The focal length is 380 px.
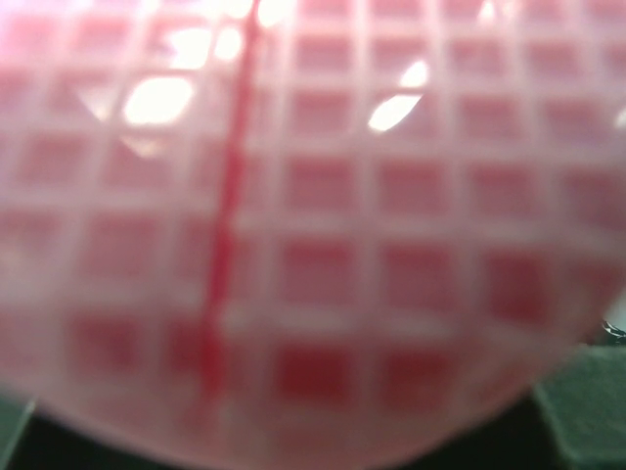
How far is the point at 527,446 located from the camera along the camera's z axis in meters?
0.029

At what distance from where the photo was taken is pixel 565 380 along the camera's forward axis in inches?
1.29

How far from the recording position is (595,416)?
33 mm

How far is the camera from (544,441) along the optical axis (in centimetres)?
3.0
